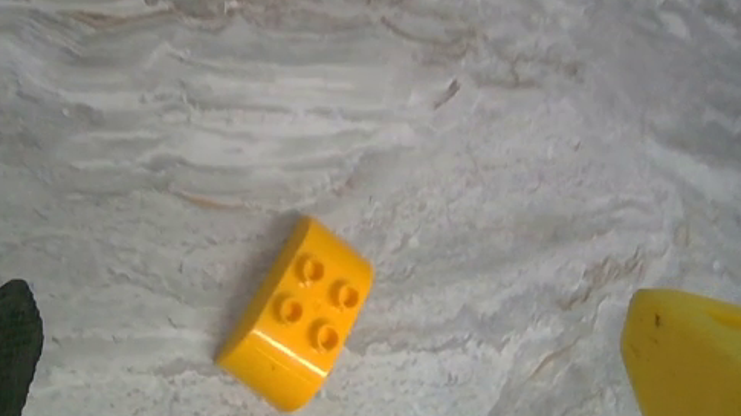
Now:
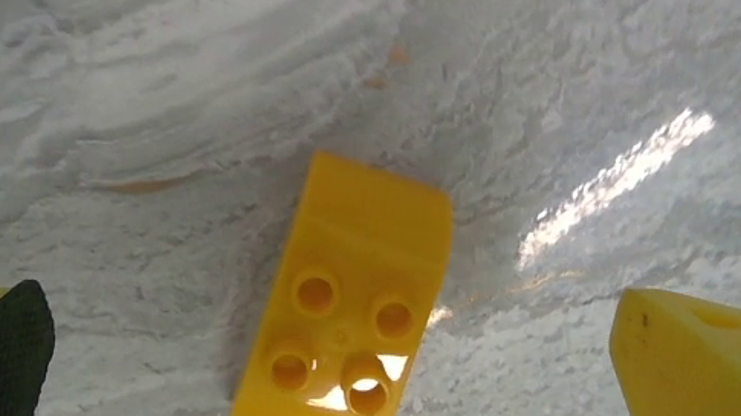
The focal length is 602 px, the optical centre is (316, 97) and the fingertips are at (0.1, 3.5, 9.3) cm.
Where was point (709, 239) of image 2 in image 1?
[476, 330]
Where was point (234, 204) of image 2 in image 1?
[251, 231]
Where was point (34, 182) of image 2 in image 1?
[141, 177]
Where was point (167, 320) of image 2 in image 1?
[191, 291]
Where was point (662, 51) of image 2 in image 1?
[463, 225]
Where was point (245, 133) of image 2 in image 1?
[268, 194]
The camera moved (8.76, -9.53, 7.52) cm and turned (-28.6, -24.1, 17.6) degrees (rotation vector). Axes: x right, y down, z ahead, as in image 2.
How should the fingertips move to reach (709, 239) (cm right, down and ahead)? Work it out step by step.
Same point in image 1: (476, 330)
Lens distortion: small
Corrected for the turn = (476, 330) rotated by (28.6, 24.1, -17.6) degrees = (819, -80)
Disparity in y = -80 − 239 = -319 px
Pixels from centre = -80 − 97 = -177 px
Depth = (focal length × move down − pixels from centre × move ahead) ÷ disparity = (602 × (-9.53) − (-177) × 7.52) ÷ (-319) = (-5737.06 − (-1331.04)) ÷ (-319) = -4406.02 ÷ (-319) = 13.8 cm
Right of the camera ≈ 9.2 cm
Down from the camera ≈ 3.3 cm
From the fingertips = (right, down, depth) − fingertips = (9.2, 3.3, 13.8) − (0.1, 3.5, 9.3) = (9.1, -0.2, 4.5) cm
Would closing now pinch that exact spot? no
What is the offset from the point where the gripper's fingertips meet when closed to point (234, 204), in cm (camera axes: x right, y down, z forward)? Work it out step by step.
Same point in image 1: (251, 231)
Lens distortion: small
Corrected for the turn = (251, 231) rotated by (28.6, 24.1, -17.6) degrees = (511, -105)
Disparity in y = -105 − 204 = -309 px
Pixels from centre = -105 − 97 = -202 px
Depth = (focal length × move down − pixels from centre × move ahead) ÷ disparity = (602 × (-9.53) − (-202) × 7.52) ÷ (-309) = (-5737.06 − (-1519.04)) ÷ (-309) = -4218.02 ÷ (-309) = 13.7 cm
Right of the camera = (x − centre x) × depth ÷ focal length = (234 − 316) × 13.7 ÷ 602 = -1.9 cm
Down from the camera = (y − centre y) × depth ÷ focal length = (204 − 97) × 13.7 ÷ 602 = 2.4 cm
From the fingertips = (right, down, depth) − fingertips = (-1.9, 2.4, 13.7) − (0.1, 3.5, 9.3) = (-2.0, -1.1, 4.4) cm
Would closing now pinch that exact spot? no
